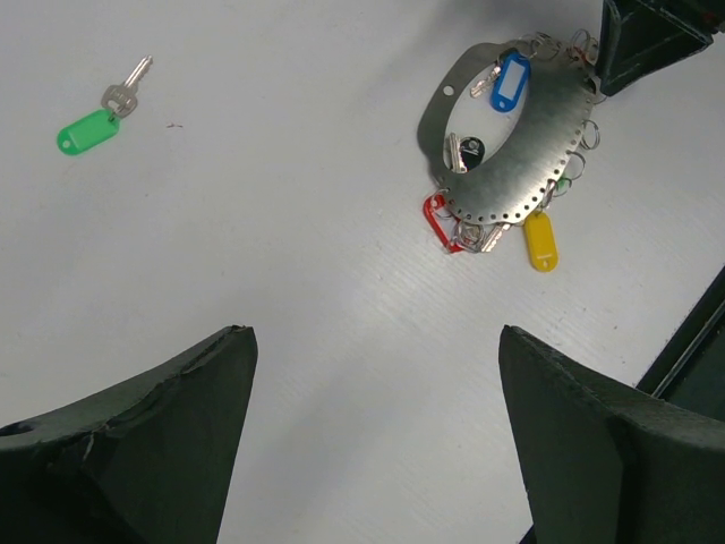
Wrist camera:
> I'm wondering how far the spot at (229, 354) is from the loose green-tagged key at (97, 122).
33.3 cm.
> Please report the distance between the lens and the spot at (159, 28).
39.1 cm.
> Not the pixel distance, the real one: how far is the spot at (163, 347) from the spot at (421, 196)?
22.7 cm.
